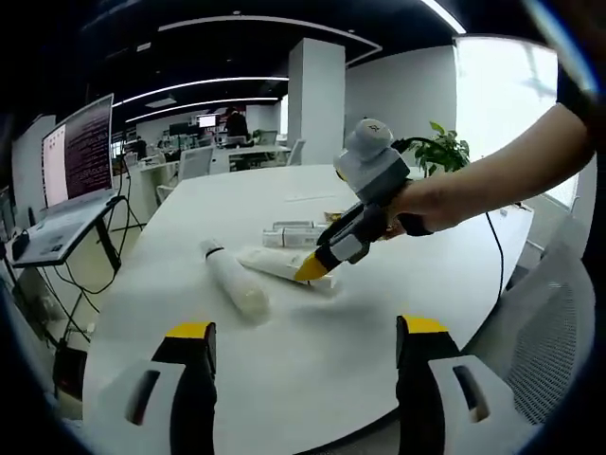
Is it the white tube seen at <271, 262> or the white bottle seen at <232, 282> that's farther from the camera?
white tube
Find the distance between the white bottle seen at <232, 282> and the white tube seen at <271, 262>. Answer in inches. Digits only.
3.2
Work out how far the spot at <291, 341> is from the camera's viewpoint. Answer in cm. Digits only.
20.5
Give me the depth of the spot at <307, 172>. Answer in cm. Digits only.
104.2
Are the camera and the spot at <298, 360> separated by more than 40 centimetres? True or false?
False
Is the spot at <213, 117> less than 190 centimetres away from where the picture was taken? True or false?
False
